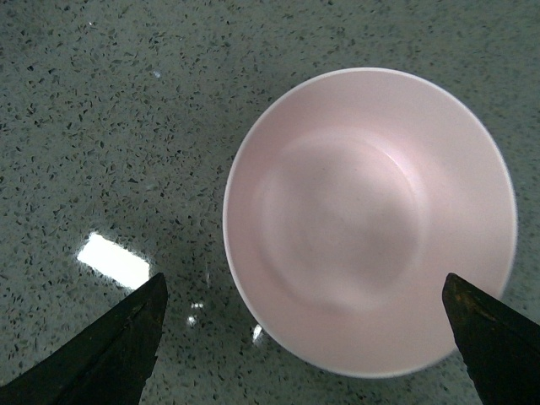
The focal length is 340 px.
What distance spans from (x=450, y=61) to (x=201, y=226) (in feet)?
0.517

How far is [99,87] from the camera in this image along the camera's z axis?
0.158 m

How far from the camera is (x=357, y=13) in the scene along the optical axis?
176 millimetres

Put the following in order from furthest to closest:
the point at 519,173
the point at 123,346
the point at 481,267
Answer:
the point at 519,173
the point at 481,267
the point at 123,346

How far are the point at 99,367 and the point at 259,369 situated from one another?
0.102 meters

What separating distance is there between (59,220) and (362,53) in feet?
0.555

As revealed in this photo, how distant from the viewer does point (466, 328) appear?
0.088 metres

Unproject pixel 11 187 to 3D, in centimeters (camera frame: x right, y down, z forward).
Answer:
(-11.7, -0.9, 15.0)

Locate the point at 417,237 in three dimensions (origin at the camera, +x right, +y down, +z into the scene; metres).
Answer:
(0.073, 0.015, 0.166)

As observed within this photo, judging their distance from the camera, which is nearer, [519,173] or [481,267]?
[481,267]

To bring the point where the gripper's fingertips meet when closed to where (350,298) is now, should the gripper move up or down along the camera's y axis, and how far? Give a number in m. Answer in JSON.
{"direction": "down", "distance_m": 0.021}

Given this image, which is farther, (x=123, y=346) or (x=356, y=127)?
(x=356, y=127)

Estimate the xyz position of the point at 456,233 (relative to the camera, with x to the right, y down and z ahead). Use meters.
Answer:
(0.089, 0.013, 0.160)

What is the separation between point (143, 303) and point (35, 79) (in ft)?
0.443

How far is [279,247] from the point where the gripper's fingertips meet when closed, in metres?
0.056

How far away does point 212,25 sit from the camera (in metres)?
0.167

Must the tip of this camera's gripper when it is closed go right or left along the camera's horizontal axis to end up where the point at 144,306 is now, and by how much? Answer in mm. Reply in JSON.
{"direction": "left", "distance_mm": 40}

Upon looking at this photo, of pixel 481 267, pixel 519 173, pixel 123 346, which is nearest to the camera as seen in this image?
pixel 123 346

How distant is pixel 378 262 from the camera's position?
16.4cm

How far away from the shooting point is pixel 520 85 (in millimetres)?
182

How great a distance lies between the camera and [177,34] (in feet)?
0.539

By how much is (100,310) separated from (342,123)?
0.463 ft

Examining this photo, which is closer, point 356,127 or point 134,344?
point 134,344

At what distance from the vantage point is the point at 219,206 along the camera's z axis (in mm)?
162

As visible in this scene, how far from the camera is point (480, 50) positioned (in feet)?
0.600

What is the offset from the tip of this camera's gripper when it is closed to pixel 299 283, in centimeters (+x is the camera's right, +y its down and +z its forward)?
(0.6, 1.3, 5.7)
